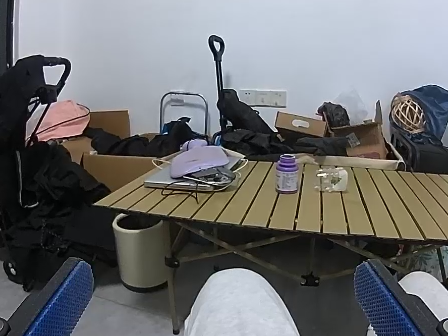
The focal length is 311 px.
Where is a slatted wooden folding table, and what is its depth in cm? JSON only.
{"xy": [376, 202], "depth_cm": 73.7}
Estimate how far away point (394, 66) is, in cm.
137.1
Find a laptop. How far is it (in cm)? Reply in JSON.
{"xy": [168, 183], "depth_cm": 87.7}
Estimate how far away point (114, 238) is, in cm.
111.7
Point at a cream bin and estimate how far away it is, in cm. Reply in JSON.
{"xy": [141, 253], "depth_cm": 107.9}
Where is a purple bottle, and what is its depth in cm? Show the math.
Pixel: (286, 175)
Opposite edges: (287, 154), (287, 193)
Size in the image = 193 - 154 = 39 px
Physical size ≈ 10.4 cm
Distance = focal length × physical size / size in the image = 311 × 10.4 / 39 = 82.9 cm
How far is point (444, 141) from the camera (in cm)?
137.8
